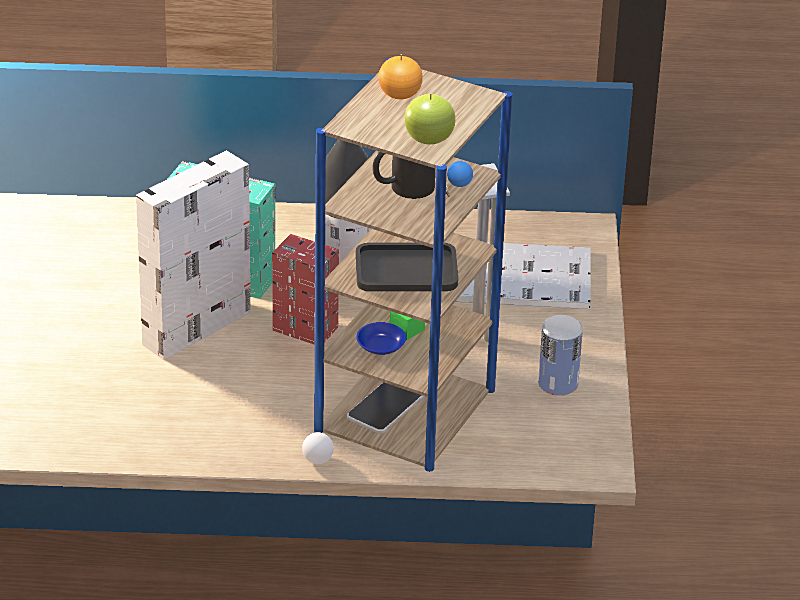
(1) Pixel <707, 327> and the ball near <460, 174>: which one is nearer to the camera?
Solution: The ball near <460, 174>
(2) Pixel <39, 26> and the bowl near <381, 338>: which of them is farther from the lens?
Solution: Pixel <39, 26>
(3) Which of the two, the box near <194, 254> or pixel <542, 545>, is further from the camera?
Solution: Pixel <542, 545>
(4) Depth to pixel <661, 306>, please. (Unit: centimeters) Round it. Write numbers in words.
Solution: Five hundred ninety centimetres
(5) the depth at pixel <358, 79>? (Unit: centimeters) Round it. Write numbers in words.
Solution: Four hundred sixty-two centimetres
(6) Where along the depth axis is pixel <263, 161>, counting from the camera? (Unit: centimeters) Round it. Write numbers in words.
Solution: Four hundred seventy-three centimetres
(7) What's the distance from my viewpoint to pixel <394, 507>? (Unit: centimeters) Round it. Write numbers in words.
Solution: Five hundred twenty centimetres
